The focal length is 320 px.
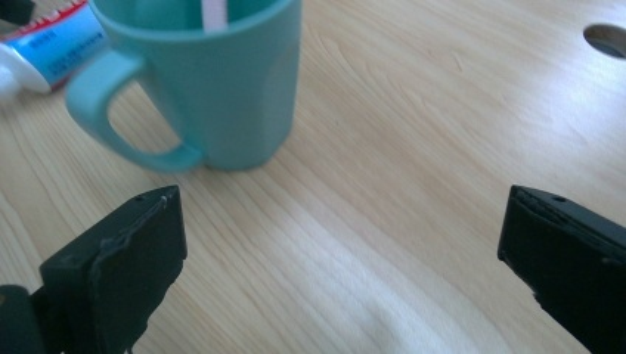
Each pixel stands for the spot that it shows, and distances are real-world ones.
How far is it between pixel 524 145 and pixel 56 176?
0.303 m

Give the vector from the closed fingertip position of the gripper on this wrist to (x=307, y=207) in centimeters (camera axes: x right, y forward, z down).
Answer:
(-1.2, 7.6, 1.1)

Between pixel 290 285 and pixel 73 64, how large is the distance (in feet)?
0.715

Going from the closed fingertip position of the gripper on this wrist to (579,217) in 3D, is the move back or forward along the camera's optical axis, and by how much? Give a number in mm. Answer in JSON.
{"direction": "back", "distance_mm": 48}

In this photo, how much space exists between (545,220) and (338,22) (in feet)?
0.850

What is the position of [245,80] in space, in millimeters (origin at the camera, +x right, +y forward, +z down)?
(-28, 136, -41)

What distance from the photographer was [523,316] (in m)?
0.160

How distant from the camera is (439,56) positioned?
0.261m

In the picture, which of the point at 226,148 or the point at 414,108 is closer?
the point at 226,148

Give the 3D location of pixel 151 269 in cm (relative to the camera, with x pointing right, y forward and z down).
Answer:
(-3.5, 6.9, 2.0)

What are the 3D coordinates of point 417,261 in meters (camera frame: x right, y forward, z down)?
(0.057, 0.173, 0.046)

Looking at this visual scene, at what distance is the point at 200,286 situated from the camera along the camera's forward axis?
0.164m

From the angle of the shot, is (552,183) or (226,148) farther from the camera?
(552,183)

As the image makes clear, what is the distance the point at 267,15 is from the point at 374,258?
0.128m

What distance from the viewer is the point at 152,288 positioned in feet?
0.230

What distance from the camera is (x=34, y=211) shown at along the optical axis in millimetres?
183

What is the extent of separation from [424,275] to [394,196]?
0.156 feet

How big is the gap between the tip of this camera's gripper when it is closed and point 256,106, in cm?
6.8

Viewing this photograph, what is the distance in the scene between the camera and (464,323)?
0.518ft

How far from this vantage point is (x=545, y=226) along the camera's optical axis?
67 mm

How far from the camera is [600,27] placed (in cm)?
28.9

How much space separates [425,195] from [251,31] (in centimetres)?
13.6

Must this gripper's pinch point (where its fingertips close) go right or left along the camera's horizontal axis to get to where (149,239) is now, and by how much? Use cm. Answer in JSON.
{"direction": "left", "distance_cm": 4.4}

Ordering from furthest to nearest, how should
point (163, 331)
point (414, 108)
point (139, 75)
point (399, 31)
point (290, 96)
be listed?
point (399, 31) > point (414, 108) > point (290, 96) > point (163, 331) > point (139, 75)

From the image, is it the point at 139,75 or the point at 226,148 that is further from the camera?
the point at 226,148

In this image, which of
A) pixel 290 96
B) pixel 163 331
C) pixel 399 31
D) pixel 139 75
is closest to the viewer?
pixel 139 75

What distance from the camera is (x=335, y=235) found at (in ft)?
0.591
